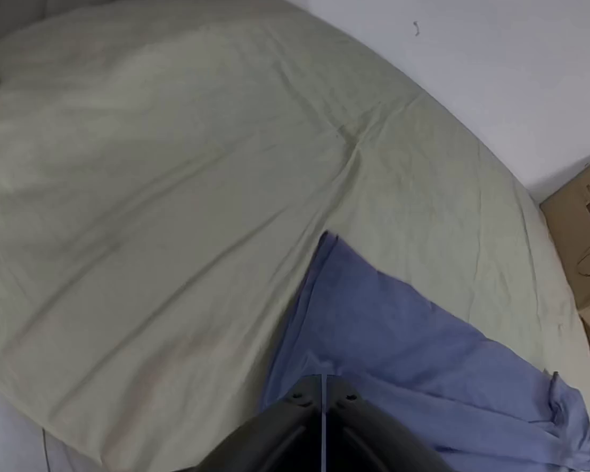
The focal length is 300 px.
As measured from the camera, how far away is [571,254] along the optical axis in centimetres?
80.0

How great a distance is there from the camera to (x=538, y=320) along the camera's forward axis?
44.8 cm

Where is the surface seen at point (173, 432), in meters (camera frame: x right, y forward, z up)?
(-0.076, 0.148, -0.115)

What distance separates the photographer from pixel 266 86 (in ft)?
1.350

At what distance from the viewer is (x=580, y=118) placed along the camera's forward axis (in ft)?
2.486

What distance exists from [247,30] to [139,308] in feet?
1.879

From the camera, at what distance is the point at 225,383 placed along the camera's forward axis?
0.179m

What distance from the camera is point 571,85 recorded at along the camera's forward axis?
0.701 metres

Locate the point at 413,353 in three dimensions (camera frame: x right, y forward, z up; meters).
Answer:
(0.114, 0.264, -0.115)

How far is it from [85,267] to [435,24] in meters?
1.139

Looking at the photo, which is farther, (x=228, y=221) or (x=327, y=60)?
(x=327, y=60)

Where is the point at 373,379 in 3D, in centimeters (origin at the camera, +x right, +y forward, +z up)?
(6.4, 23.0, -12.1)

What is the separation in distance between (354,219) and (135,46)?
0.382 metres

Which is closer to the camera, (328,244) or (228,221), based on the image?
(228,221)

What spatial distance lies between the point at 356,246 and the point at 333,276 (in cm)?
5.5

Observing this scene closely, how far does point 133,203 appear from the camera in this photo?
21.8 centimetres

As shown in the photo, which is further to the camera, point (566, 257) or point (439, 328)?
point (566, 257)

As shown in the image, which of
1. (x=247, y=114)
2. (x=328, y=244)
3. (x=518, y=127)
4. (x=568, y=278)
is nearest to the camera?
(x=328, y=244)

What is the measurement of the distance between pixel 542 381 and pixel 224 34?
0.809 m

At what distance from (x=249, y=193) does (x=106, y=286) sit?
0.151 metres

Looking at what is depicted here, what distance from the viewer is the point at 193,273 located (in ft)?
0.693

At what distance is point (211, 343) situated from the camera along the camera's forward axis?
18.9cm

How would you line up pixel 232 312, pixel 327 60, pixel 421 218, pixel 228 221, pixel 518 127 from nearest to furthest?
pixel 232 312, pixel 228 221, pixel 421 218, pixel 327 60, pixel 518 127
